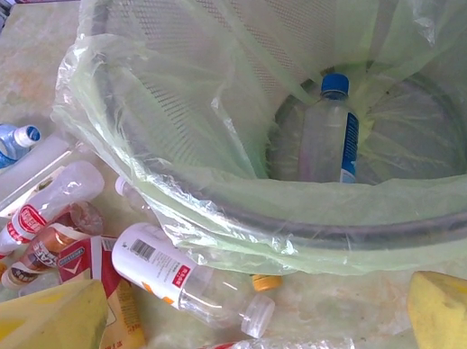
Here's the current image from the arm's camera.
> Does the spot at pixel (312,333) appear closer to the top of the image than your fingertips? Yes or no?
No
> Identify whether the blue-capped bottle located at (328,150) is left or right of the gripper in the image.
Right
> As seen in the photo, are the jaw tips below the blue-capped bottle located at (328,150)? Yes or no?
Yes
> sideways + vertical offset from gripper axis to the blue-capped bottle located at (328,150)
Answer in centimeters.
Right: 8.7 cm, down: 8.9 cm
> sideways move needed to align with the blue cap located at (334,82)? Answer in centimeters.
Right: 9.5 cm
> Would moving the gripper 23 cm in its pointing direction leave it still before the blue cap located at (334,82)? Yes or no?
Yes
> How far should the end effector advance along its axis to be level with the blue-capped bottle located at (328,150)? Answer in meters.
About 0.294 m
